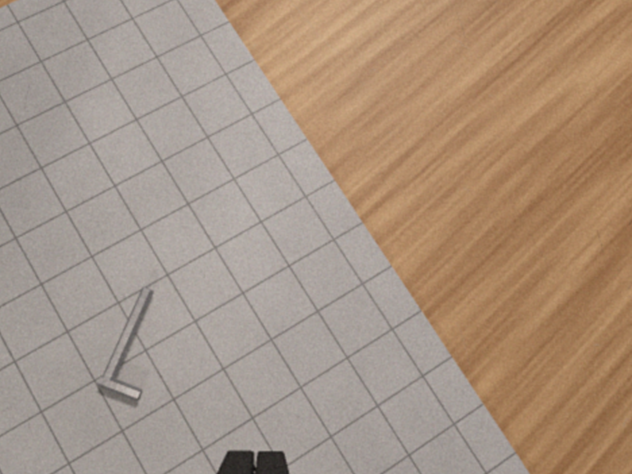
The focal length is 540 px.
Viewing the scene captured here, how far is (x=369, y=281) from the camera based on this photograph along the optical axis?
208 mm

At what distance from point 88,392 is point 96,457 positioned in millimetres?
23

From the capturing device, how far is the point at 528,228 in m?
0.225

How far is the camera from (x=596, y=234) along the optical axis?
0.748ft

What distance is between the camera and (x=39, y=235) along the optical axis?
19.8 centimetres

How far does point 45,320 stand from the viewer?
0.189 metres

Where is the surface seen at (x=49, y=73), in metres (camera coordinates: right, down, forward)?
(-0.108, -0.065, 0.218)

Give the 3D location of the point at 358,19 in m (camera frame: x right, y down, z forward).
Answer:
(0.018, -0.094, 0.245)

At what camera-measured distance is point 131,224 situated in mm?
203

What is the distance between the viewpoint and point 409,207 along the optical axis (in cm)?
22.2

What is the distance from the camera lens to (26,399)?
0.591 feet
